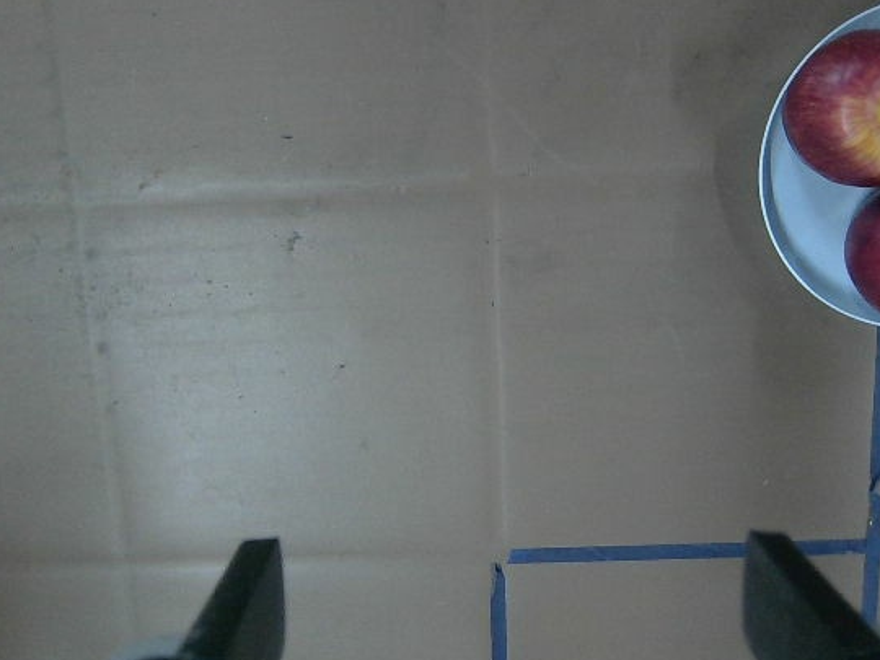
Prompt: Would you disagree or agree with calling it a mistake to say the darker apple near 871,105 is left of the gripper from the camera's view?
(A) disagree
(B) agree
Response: B

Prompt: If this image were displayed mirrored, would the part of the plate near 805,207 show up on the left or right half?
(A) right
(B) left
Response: B

